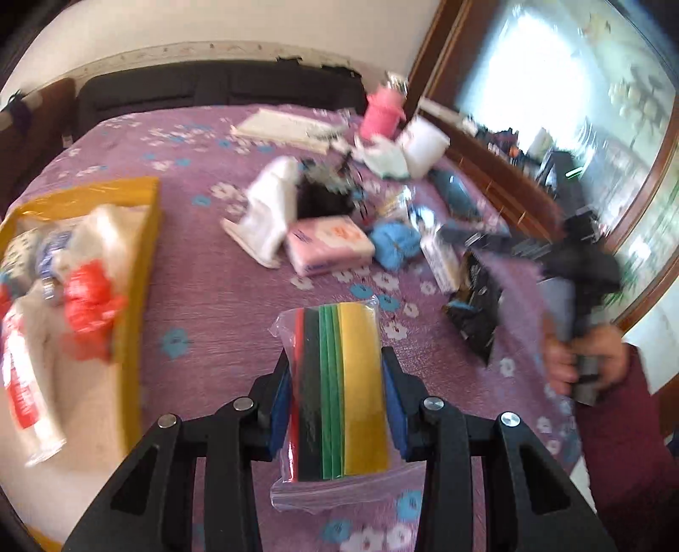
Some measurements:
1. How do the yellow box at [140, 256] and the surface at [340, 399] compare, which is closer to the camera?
The surface at [340, 399]
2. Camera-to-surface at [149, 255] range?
About 176 mm
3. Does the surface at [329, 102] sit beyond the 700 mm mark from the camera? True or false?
True
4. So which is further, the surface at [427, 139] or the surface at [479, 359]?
The surface at [427, 139]
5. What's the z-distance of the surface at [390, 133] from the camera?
About 534 mm
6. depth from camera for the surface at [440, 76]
About 1050 mm
